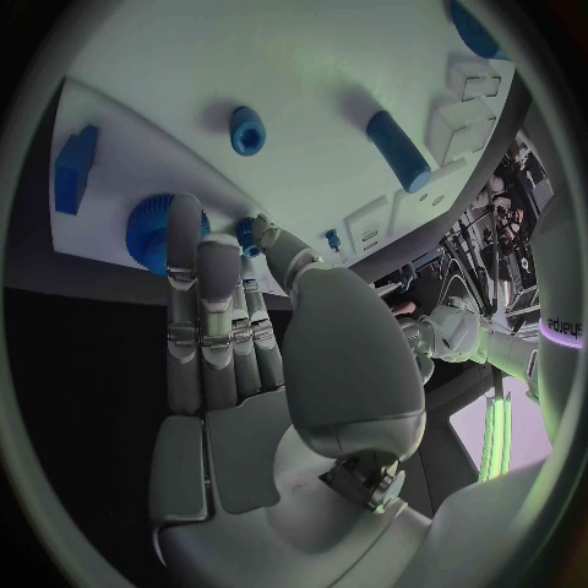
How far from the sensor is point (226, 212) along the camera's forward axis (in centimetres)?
10.6

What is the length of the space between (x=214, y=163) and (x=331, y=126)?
6.2 cm

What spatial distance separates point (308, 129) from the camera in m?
0.066

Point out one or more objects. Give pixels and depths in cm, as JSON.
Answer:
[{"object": "round cap", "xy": [245, 129], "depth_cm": 4.6}, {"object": "short cylinder", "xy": [398, 150], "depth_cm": 5.7}]

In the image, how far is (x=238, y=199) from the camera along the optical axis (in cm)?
10.0

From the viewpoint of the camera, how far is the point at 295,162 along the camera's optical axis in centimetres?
8.5

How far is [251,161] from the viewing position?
77 millimetres

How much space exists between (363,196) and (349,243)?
0.296 ft

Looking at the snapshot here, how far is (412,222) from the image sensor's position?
21.7 centimetres

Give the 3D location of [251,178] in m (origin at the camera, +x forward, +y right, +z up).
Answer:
(0.087, -0.022, 0.055)

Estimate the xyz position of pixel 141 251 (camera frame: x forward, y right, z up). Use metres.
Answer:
(0.080, -0.095, 0.022)

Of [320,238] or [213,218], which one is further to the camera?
[320,238]

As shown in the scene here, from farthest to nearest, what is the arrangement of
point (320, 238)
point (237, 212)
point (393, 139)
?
point (320, 238)
point (237, 212)
point (393, 139)

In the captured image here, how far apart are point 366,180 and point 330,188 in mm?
35

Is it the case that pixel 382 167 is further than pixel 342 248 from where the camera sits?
No

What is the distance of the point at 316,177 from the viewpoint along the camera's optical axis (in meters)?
0.100

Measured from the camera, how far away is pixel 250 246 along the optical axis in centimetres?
11.8

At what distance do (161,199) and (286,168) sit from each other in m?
0.075
